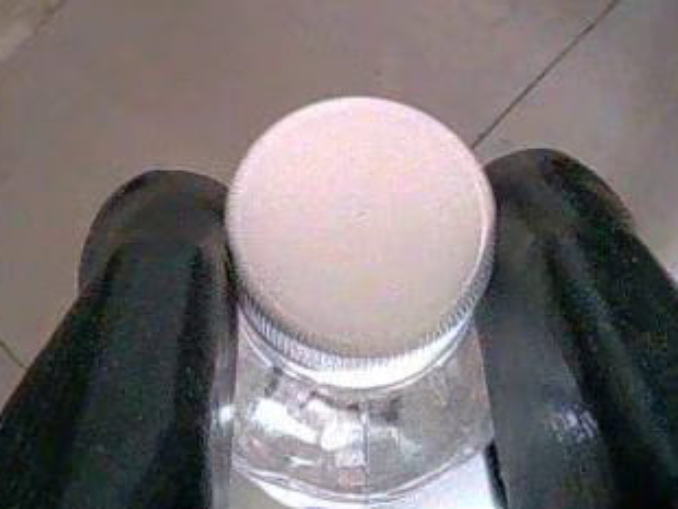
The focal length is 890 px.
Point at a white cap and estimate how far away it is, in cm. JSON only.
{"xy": [361, 206], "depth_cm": 8.8}
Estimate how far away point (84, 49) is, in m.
0.73
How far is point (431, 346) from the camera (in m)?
0.08
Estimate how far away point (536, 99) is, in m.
0.66
